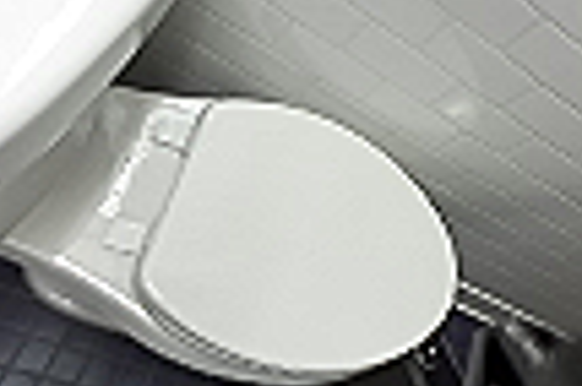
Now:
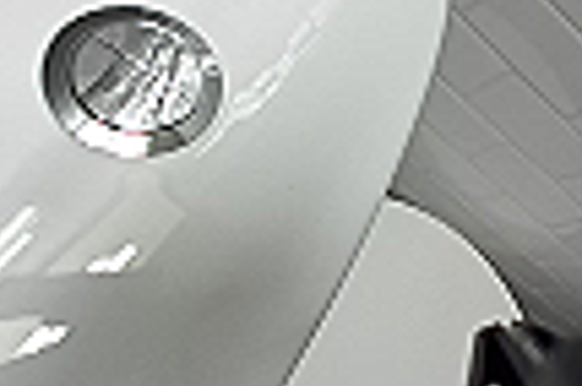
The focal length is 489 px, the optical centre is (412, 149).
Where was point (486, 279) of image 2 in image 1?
[392, 174]
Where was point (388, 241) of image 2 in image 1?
[291, 146]
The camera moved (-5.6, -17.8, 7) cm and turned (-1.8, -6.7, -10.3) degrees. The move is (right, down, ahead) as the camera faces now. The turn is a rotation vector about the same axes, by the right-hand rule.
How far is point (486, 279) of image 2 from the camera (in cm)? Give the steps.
In image 1: (392, 174)
Lens distortion: small
Without the rotation = (392, 174) rotated by (1.8, 6.7, 10.3) degrees = (446, 160)
Disparity in y = 160 − 279 = -119 px
Pixels from centre = 160 − 149 = 11 px
Depth = (focal length × move down − pixels from centre × move ahead) / disparity = (489 × (-17.8) − 11 × 7) / (-119) = (-8704.2 − 77) / (-119) = -8781.2 / (-119) = 73.8 cm
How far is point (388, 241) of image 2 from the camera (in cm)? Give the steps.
In image 1: (291, 146)
Lens distortion: small
Without the rotation = (291, 146) rotated by (1.8, 6.7, 10.3) degrees = (354, 115)
Disparity in y = 115 − 241 = -126 px
Pixels from centre = 115 − 149 = -34 px
Depth = (focal length × move down − pixels from centre × move ahead) / disparity = (489 × (-17.8) − (-34) × 7) / (-126) = (-8704.2 − (-238)) / (-126) = -8466.2 / (-126) = 67.2 cm
